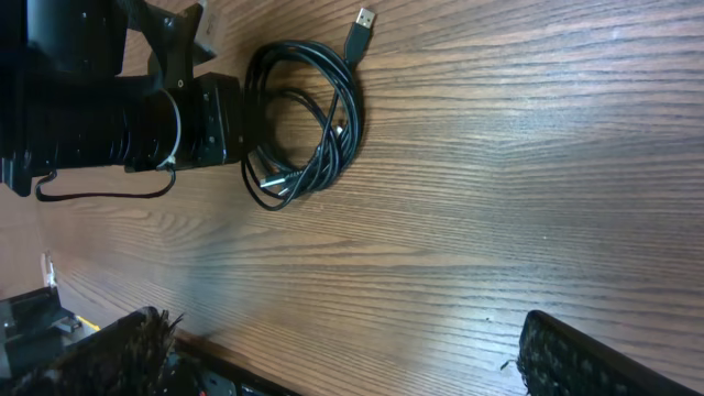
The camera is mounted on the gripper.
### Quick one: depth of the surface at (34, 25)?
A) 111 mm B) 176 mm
B

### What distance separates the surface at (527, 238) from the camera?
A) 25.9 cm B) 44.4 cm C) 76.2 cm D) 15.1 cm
A

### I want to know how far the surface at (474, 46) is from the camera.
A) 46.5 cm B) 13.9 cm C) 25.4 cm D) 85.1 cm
C

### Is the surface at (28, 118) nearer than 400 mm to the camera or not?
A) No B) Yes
B

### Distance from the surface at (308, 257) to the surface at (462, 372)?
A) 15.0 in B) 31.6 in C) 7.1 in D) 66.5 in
C

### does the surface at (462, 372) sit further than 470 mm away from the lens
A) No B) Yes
A

